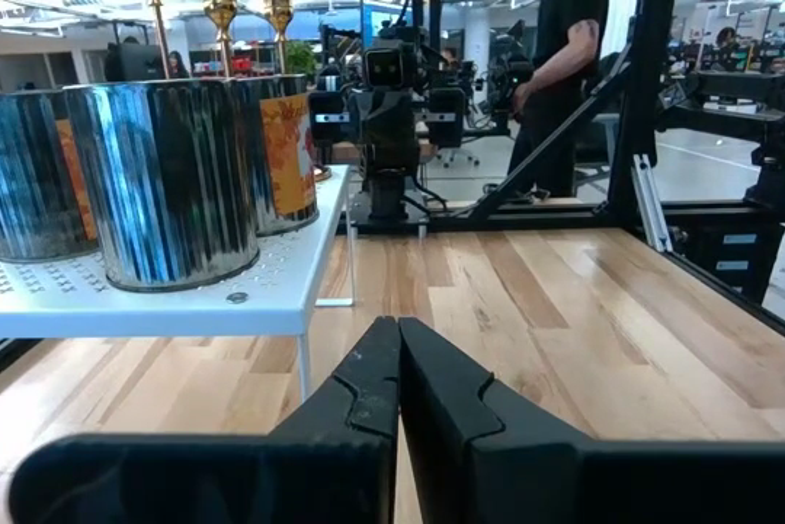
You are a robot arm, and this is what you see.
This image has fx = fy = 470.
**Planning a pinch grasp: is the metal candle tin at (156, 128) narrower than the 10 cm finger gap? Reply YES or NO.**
YES.

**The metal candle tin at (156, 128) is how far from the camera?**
About 19.6 cm.

